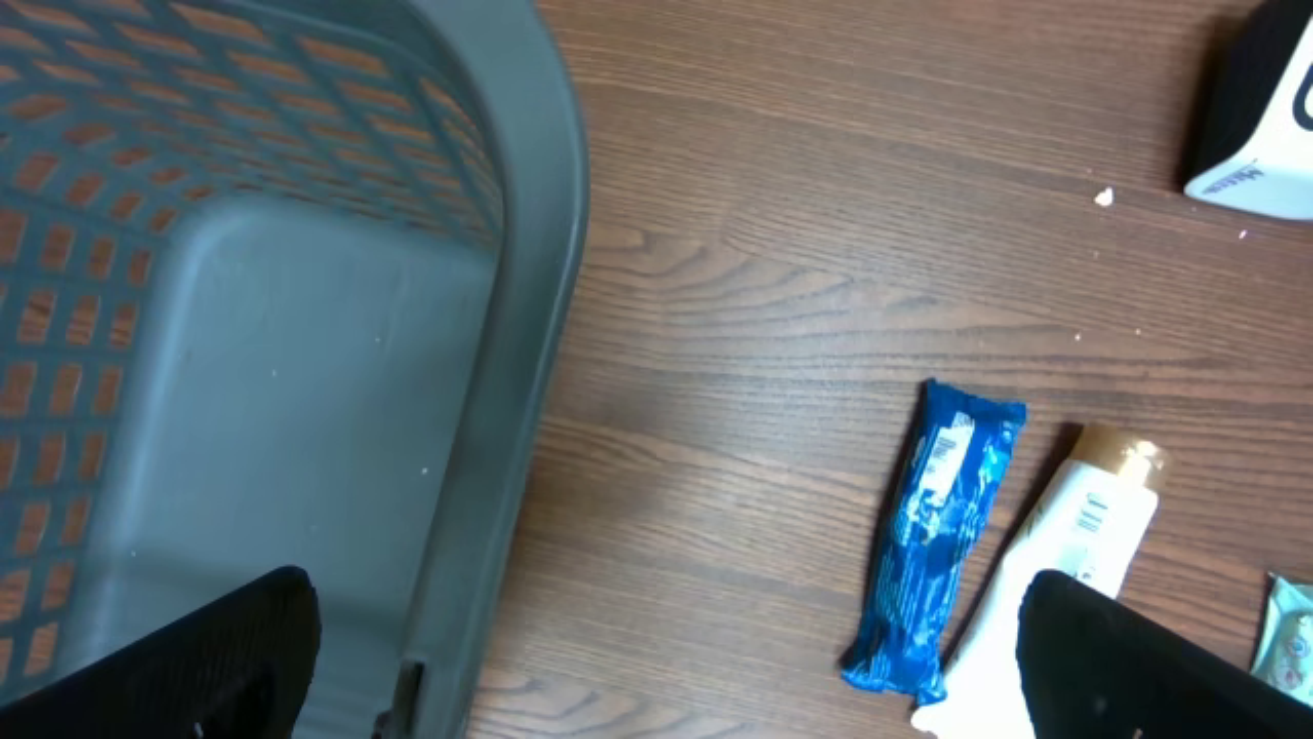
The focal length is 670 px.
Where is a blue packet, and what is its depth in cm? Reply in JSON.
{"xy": [969, 428], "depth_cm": 38.5}
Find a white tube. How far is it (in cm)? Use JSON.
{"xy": [1082, 532], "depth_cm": 37.3}
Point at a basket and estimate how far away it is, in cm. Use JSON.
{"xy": [294, 167], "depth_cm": 33.4}
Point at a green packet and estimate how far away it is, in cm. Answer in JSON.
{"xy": [1283, 659], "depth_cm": 40.7}
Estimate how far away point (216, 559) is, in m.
0.410
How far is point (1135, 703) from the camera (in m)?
0.067
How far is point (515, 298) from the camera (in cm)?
13.1
